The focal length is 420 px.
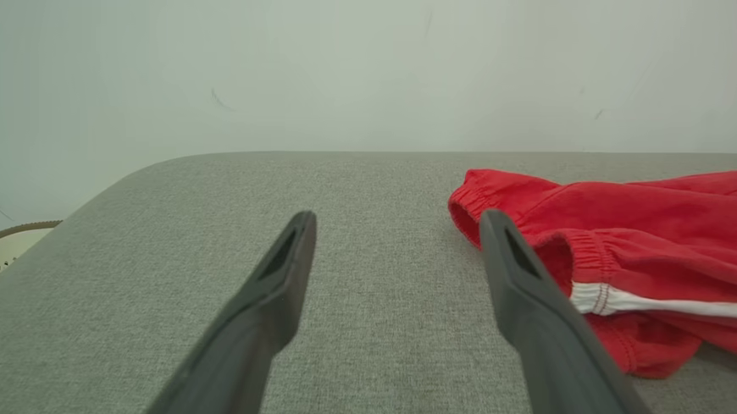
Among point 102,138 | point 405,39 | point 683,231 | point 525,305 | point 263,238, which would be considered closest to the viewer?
point 525,305

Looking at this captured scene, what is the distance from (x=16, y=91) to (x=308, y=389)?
2.308 ft

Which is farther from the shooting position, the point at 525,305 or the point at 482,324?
the point at 482,324

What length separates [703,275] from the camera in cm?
18.3

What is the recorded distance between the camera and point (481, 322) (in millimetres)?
225

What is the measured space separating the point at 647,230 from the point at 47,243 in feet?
1.445

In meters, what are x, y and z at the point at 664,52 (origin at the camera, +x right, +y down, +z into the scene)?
(0.410, -0.216, 0.536)

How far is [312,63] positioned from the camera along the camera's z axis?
1.908ft

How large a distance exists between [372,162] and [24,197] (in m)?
0.641

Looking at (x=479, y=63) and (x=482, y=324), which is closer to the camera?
(x=482, y=324)

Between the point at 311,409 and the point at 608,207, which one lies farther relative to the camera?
the point at 608,207

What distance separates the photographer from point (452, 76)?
57.5 cm

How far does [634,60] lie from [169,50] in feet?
2.134

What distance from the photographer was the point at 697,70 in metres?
0.542

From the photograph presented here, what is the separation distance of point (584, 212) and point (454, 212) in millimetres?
79

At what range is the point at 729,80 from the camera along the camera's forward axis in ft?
1.781

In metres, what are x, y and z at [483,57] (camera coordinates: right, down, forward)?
(0.159, -0.208, 0.561)

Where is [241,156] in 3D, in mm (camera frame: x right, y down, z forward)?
(-145, -59, 480)

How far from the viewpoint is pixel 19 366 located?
0.226 m

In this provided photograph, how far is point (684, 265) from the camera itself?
0.587 ft

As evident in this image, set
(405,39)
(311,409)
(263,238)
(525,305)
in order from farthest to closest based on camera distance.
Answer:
(405,39)
(263,238)
(311,409)
(525,305)

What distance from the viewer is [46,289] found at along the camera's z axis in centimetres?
28.1

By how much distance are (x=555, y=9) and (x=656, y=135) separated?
250 millimetres
